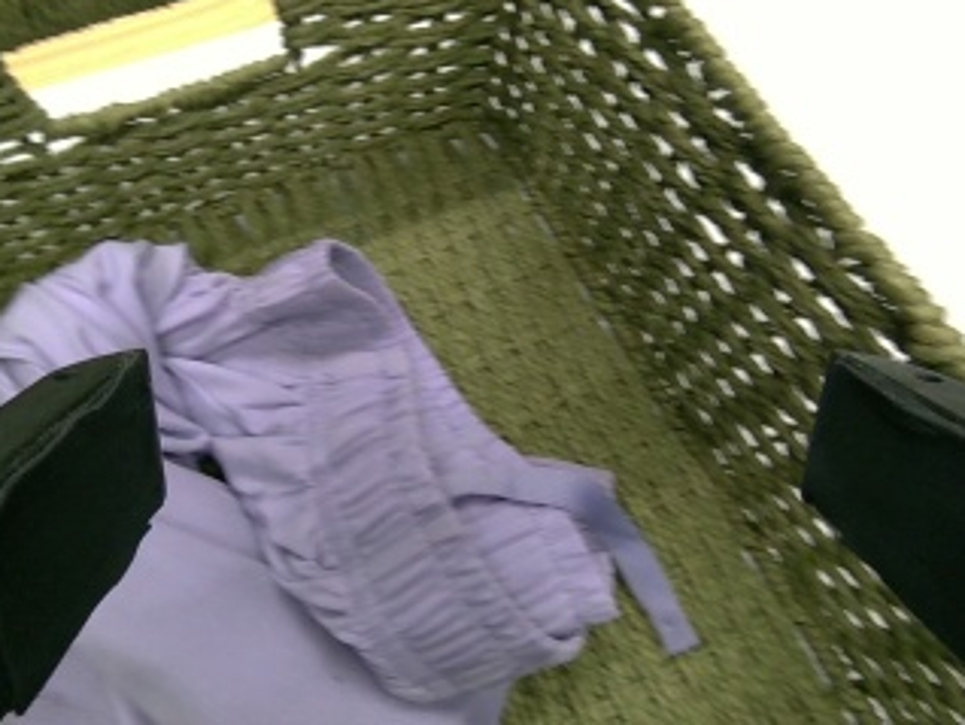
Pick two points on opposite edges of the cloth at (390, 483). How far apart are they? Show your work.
Physical size ≈ 18.8 cm
Edge pixels: (78, 261), (587, 624)
Size in the image = √((587 - 78)² + (624 - 261)²) = 625 px
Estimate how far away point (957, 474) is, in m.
0.069
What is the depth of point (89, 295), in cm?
20.0
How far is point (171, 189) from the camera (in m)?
0.257
